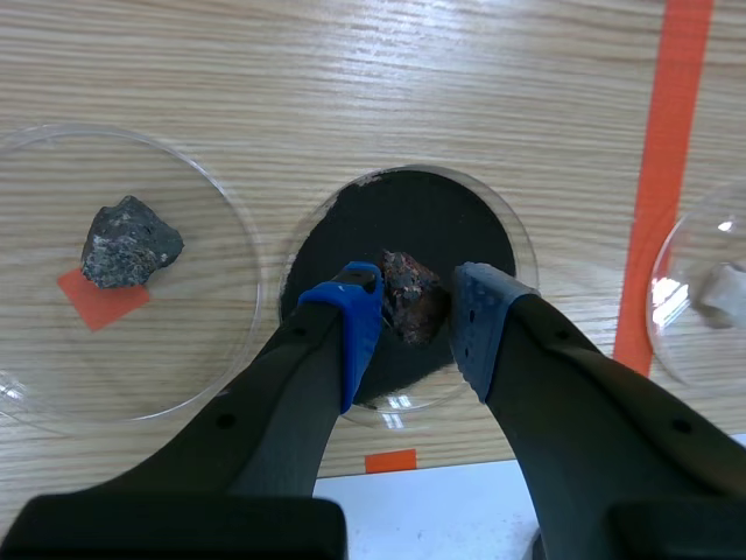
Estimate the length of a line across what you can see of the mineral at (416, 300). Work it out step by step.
Real size ~ 2.9 cm
Opposite edges: (411, 256), (422, 343)
Size in the image = sqrt((422 - 411)**2 + (343 - 256)**2) = 88 px
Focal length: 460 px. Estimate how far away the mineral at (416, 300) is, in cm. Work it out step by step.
Depth = focal length * real size / size in the image = 460 * 2.9 / 88 = 15.2 cm
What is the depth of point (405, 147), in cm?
15.5
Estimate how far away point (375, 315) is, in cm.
14.1
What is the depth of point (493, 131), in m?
0.161
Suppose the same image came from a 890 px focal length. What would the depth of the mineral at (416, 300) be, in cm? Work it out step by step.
Depth = focal length * real size / size in the image = 890 * 2.9 / 88 = 29.3 cm
